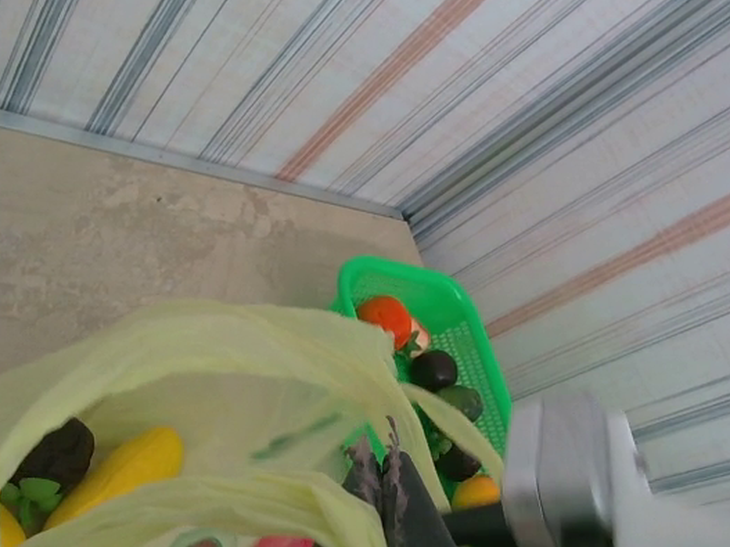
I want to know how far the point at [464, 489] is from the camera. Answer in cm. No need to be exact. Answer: 64cm
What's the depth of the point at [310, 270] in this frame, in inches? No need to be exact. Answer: 28in
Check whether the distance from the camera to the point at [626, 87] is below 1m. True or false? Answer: True
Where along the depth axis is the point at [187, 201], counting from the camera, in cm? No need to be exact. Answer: 62cm
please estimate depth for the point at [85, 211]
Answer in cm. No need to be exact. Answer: 52cm
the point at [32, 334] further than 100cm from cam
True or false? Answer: False
